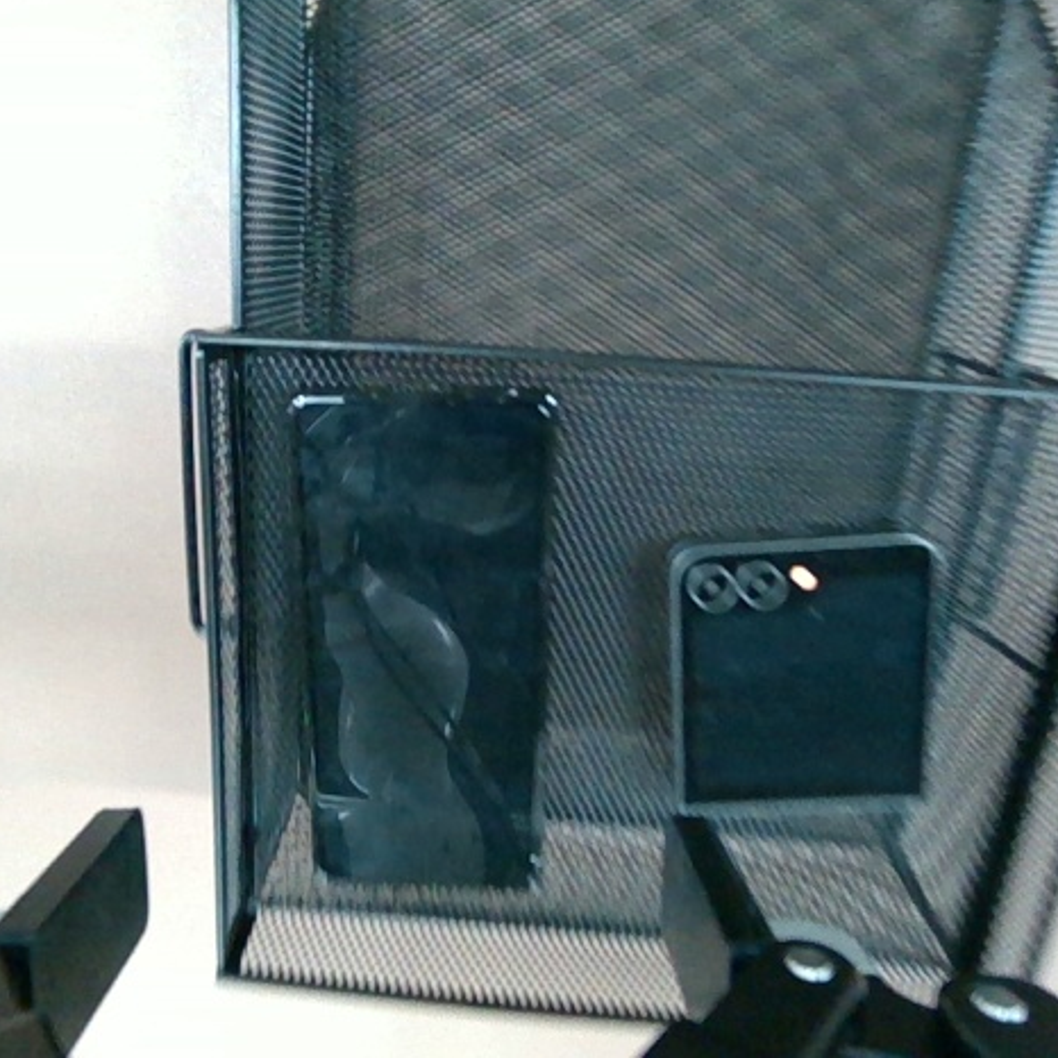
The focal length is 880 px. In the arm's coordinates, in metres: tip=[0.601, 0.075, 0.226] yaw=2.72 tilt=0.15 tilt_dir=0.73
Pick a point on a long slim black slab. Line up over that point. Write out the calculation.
Long slim black slab: at (425, 636)
Going straight down, the gripper lands at: (460, 590)
Error right in the picture ≈ -0.012 m
Error up in the picture ≈ -0.017 m
Picture right, in the arm's axes = (cos(yaw), sin(yaw)) = (cos(2.72), sin(2.72)) = (-0.912, 0.409)
Picture up, in the arm's axes = (-sin(yaw), cos(yaw)) = (-0.409, -0.912)
Move = error right · picture right + error up · picture up = -0.012 · (-0.912, 0.409) + (-0.017) · (-0.409, -0.912) = (0.018, 0.011) m
Target = tip + move = (0.601, 0.075) + (0.018, 0.011) = (0.619, 0.086) m
Length of the move = √(0.018² + 0.011²) = 0.021 m
Already lined up (within 0.02 m)? 0.021 ≥ 0.02, so no
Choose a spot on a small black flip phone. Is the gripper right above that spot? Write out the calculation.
Small black flip phone: at (807, 675)
Going straight down, the gripper lands at: (460, 590)
Error right in the picture ≈ 0.101 m
Error up in the picture ≈ -0.007 m
Picture right, in the arm's axes = (cos(yaw), sin(yaw)) = (cos(2.72), sin(2.72)) = (-0.912, 0.409)
Picture up, in the arm's axes = (-sin(yaw), cos(yaw)) = (-0.409, -0.912)
Move = error right · picture right + error up · picture up = 0.101 · (-0.912, 0.409) + (-0.007) · (-0.409, -0.912) = (-0.089, 0.048) m
Target = tip + move = (0.601, 0.075) + (-0.089, 0.048) = (0.512, 0.123) m
Length of the move = √((-0.089)² + 0.048²) = 0.101 m
Lined up (within 0.02 m)? 0.101 ≥ 0.02, so no
